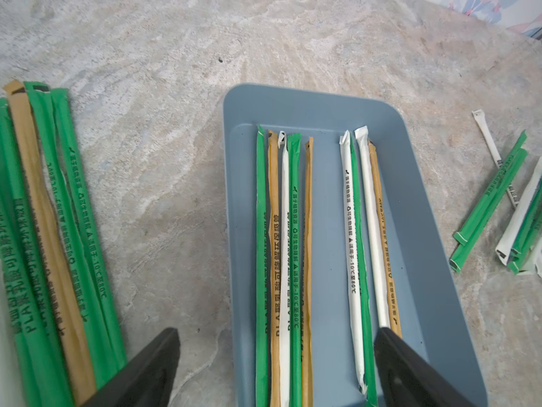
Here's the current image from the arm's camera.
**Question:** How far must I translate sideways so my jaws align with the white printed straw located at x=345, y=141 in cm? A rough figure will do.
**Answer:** Right by 7 cm.

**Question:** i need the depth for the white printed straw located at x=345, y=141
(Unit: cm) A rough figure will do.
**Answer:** Around 25 cm.

